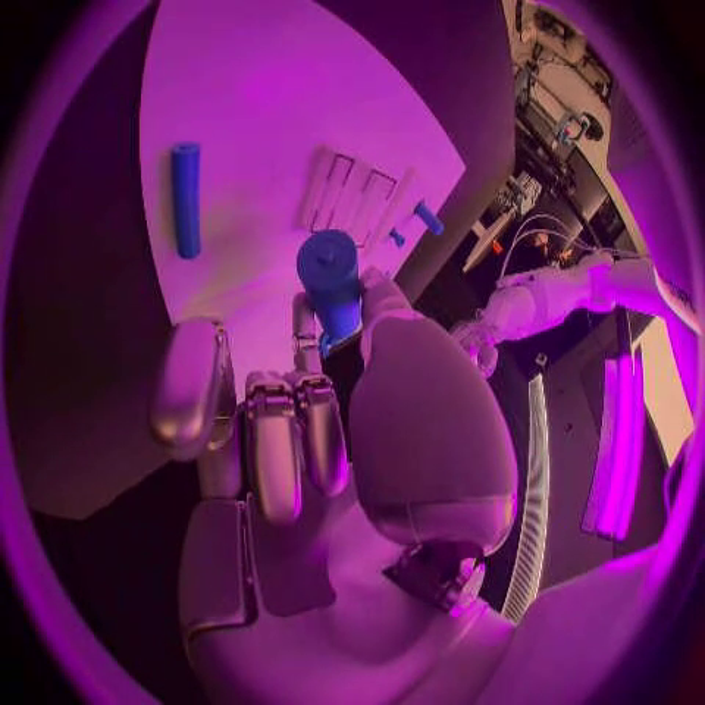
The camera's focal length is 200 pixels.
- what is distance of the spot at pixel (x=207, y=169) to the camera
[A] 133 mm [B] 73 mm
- [B] 73 mm
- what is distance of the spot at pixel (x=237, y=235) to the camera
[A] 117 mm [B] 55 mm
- [A] 117 mm
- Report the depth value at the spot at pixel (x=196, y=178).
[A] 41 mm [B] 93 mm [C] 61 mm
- [C] 61 mm
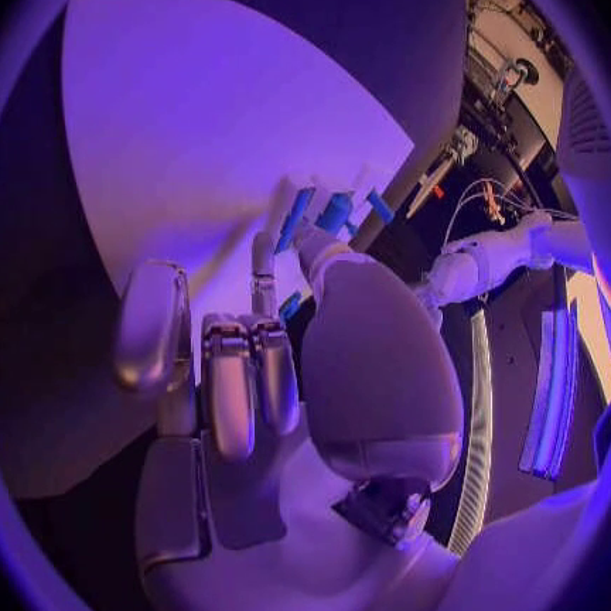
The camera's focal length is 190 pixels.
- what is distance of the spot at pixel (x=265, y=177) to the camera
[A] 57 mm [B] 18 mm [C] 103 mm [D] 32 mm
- [C] 103 mm
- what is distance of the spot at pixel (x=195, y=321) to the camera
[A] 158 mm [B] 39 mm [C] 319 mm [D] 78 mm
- [A] 158 mm
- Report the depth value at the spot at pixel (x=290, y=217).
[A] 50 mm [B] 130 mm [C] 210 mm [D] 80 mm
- [B] 130 mm
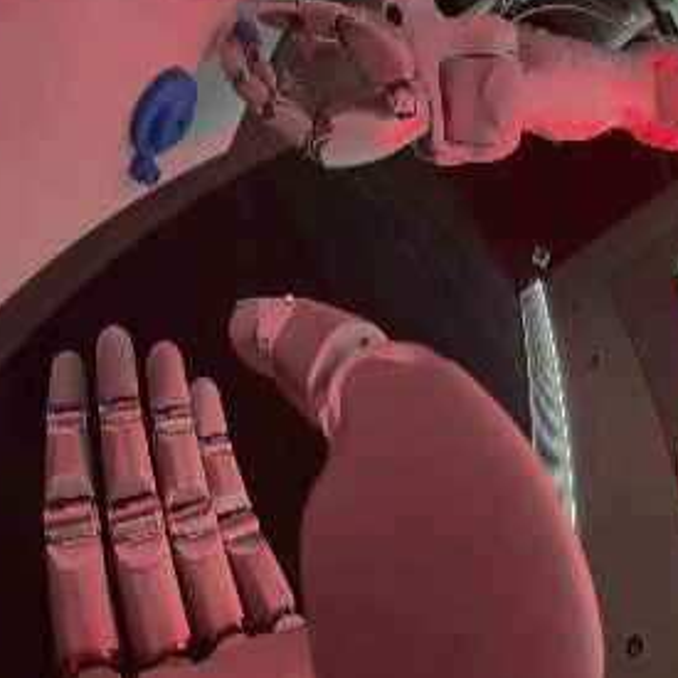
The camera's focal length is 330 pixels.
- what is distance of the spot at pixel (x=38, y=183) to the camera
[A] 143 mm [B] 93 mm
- [A] 143 mm
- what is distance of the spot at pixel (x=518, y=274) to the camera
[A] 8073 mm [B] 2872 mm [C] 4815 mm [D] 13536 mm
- [B] 2872 mm
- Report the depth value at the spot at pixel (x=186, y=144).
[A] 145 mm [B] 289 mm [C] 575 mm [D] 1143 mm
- [B] 289 mm
